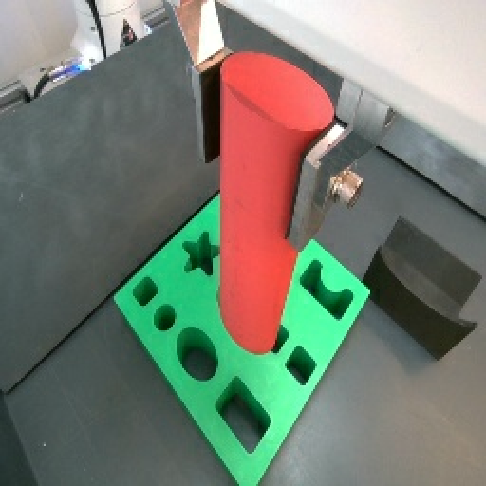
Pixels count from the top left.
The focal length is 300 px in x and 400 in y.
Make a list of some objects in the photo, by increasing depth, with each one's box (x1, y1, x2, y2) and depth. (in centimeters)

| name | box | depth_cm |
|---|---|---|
| green shape sorting board | [114, 197, 368, 486] | 35.9 |
| black curved block | [364, 218, 480, 359] | 42.5 |

